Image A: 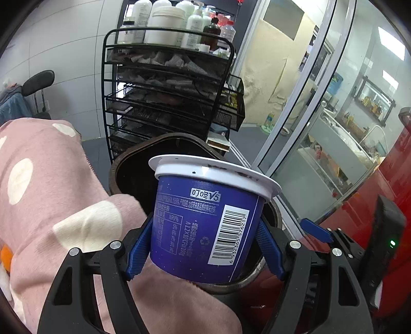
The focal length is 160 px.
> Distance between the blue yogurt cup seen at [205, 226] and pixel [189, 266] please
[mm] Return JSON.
{"answer_mm": 23}
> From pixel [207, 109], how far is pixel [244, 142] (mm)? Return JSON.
{"answer_mm": 1157}
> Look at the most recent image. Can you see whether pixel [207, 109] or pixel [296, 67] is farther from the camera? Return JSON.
{"answer": "pixel [296, 67]"}
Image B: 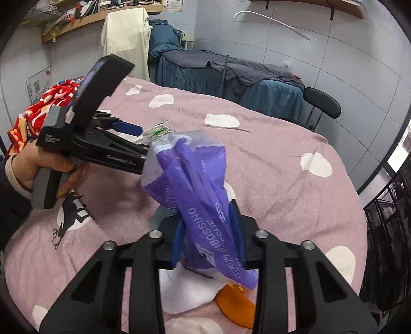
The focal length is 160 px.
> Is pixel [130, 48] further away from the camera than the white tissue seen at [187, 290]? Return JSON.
{"answer": true}
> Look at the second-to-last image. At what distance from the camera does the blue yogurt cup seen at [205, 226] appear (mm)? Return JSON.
{"answer_mm": 70}
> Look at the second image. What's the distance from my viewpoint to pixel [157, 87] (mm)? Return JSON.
{"answer_mm": 505}
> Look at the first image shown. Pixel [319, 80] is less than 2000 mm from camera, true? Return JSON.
{"answer": true}
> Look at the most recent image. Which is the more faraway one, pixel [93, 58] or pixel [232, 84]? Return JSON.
{"answer": "pixel [93, 58]"}
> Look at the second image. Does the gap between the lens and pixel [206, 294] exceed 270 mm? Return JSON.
{"answer": false}
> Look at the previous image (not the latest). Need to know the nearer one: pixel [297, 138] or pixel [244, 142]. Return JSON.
{"answer": "pixel [297, 138]"}
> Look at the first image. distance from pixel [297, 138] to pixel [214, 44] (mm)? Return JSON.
{"answer_mm": 728}
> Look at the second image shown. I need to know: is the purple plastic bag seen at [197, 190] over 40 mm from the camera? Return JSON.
{"answer": true}
